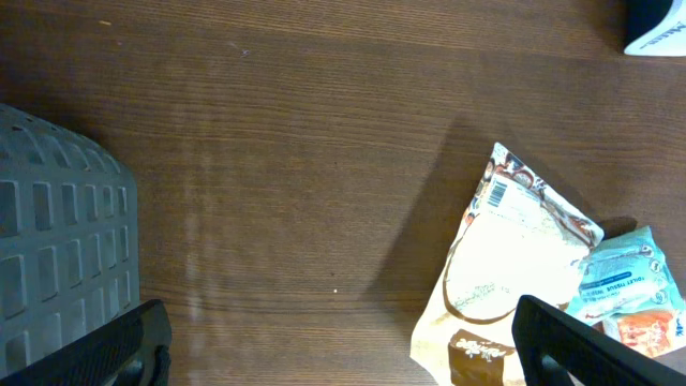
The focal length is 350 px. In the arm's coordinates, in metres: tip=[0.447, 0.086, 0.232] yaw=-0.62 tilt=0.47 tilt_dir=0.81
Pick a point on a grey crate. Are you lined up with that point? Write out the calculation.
Grey crate: at (68, 188)
Where the gripper would land: (326, 229)
Offset right in the image ≈ -0.162 m
Offset up in the image ≈ 0.036 m
Image right, in the arm's axes = (cos(yaw), sin(yaw)) = (cos(-0.62), sin(-0.62)) = (0.814, -0.581)
Image up, in the arm's axes = (-sin(yaw), cos(yaw)) = (0.581, 0.814)
Move = offset right · image right + offset up · image up = -0.162 · (0.814, -0.581) + 0.036 · (0.581, 0.814) = (-0.111, 0.123) m
New position = tip + move = (0.447, 0.086) + (-0.111, 0.123) = (0.336, 0.209) m
Distance to move = √((-0.111)² + 0.123²) = 0.166 m
Lined up (within 0.02 m)? 0.166 ≥ 0.02, so no
